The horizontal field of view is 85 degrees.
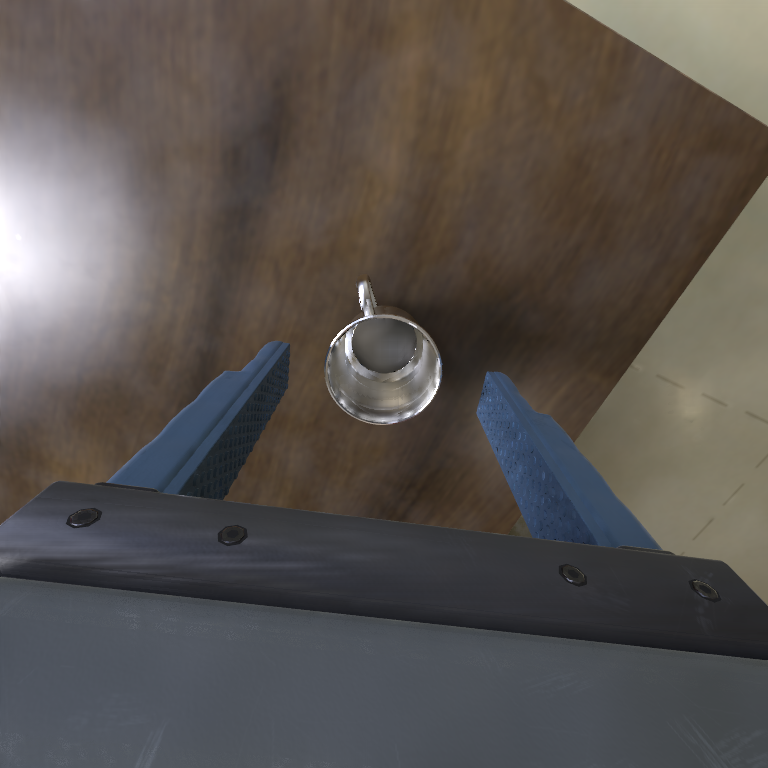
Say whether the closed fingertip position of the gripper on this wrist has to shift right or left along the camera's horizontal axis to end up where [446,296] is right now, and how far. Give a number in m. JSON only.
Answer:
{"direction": "right", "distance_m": 0.037}

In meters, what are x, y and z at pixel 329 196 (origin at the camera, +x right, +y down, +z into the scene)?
(-0.031, -0.106, 0.235)

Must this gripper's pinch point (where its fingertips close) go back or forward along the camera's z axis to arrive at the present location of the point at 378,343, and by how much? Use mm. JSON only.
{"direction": "forward", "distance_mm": 58}

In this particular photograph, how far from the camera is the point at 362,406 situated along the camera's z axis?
0.771 ft

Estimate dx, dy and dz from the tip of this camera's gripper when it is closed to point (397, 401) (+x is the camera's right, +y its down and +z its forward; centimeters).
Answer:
(0.7, 1.3, 3.5)

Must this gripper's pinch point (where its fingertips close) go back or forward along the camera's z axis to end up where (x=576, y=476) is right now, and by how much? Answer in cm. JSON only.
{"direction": "back", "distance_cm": 8.6}

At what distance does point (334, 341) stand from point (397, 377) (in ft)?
0.23

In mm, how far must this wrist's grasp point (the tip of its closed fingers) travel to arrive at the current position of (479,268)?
97

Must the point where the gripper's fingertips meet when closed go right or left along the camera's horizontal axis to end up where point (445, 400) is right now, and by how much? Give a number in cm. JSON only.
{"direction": "right", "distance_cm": 4.1}

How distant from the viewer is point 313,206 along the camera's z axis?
0.24 meters

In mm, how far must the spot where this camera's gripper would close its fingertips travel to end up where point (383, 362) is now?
64

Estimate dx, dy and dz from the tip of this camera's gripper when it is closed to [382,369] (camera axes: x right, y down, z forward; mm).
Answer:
(-2, -7, 64)

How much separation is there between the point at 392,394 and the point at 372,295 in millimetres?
60

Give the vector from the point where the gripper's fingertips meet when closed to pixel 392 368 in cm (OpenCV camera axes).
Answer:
(0.4, -0.8, 6.4)

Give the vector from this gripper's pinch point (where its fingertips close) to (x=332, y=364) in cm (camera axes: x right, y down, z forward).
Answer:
(-2.9, -0.8, 1.5)

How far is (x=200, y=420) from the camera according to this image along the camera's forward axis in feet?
0.40

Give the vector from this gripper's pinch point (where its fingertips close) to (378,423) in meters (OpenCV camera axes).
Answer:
(-0.004, 0.024, 0.018)

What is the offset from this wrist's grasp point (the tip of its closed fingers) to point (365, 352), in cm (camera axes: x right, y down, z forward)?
(-1.3, -1.8, 6.0)

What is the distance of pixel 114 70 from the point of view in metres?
0.21

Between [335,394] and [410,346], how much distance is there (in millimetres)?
68
